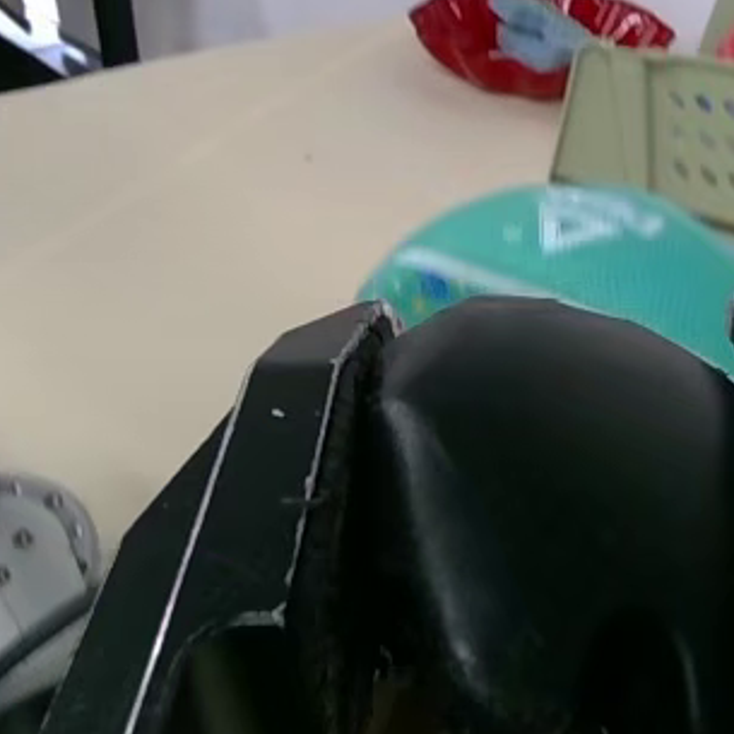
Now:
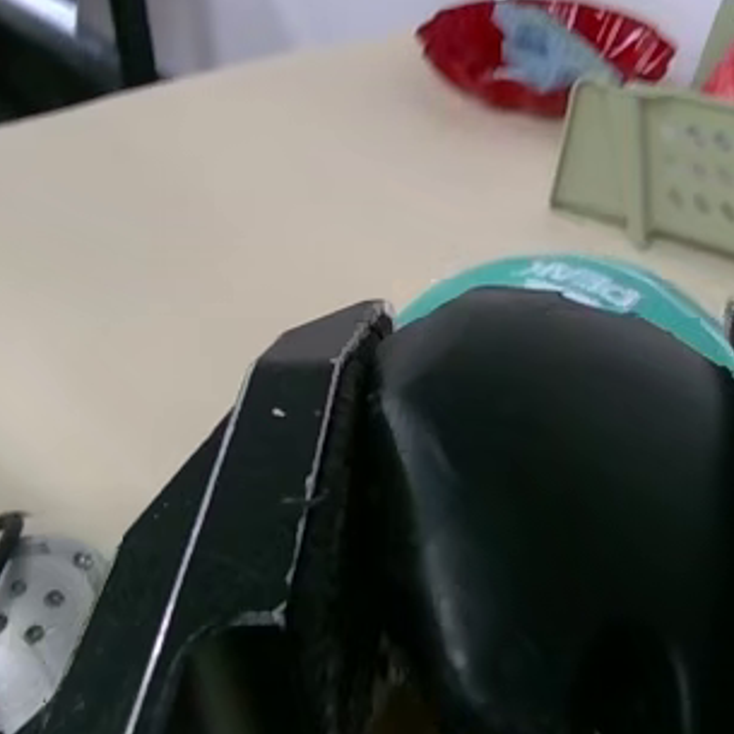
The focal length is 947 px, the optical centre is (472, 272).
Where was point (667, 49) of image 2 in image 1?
[667, 33]
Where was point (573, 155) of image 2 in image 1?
[575, 125]
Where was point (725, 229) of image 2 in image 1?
[733, 202]
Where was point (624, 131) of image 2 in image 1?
[629, 97]
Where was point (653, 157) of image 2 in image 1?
[658, 126]
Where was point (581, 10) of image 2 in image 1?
out of view
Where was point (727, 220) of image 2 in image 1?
out of view
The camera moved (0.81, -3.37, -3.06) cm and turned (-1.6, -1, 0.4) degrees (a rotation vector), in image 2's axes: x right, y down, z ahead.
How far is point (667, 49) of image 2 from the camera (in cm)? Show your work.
Same point in image 1: (667, 33)
Lens distortion: small
Corrected for the turn = (667, 33) rotated by (1.6, 1, -0.4) degrees = (684, 2)
Parallax in y = 2 - 49 = -47 px
Pixels from centre = 2 - 272 = -270 px
Depth = (focal length * move down - pixels from centre * move ahead) / parallax = (947 * (-3.37) - (-270) * (-3.06)) / (-47) = (-3191.39 - 826.2) / (-47) = -4017.59 / (-47) = 85.5 cm
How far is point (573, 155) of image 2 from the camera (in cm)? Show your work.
Same point in image 1: (575, 125)
Lens distortion: small
Corrected for the turn = (575, 125) rotated by (1.6, 1, -0.4) degrees = (591, 97)
Parallax in y = 97 - 155 = -58 px
Pixels from centre = 97 - 272 = -175 px
Depth = (focal length * move down - pixels from centre * move ahead) / parallax = (947 * (-3.37) - (-175) * (-3.06)) / (-58) = (-3191.39 - 535.5) / (-58) = -3726.89 / (-58) = 64.3 cm
